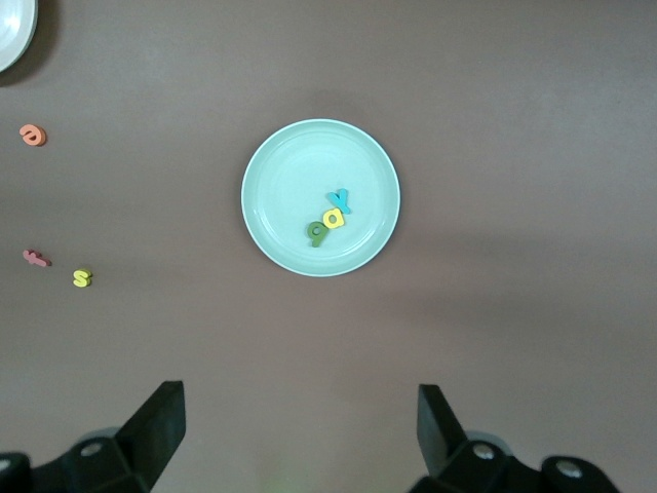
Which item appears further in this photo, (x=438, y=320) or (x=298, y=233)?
(x=438, y=320)

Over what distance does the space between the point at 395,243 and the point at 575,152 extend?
25.5cm

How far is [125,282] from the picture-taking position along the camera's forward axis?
0.562 m

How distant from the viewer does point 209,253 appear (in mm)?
547

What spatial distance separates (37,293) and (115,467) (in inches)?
23.57

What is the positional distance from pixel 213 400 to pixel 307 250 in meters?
0.285

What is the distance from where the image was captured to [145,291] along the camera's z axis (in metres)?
0.564

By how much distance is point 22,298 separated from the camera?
571 millimetres

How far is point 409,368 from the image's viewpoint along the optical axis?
23.03 inches

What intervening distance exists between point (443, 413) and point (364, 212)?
40.8 centimetres

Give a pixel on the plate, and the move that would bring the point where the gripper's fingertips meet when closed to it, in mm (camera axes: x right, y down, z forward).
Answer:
(298, 163), offset (-31, -167, 343)

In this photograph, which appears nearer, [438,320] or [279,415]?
[438,320]

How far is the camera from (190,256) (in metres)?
0.549

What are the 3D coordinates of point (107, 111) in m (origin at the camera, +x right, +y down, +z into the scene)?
(-0.285, -0.174, 0.501)

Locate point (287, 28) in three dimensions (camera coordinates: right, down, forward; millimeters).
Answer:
(-52, -263, 472)

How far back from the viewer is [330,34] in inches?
18.62

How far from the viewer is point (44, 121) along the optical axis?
50.6 cm

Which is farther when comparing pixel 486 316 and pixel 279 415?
pixel 279 415
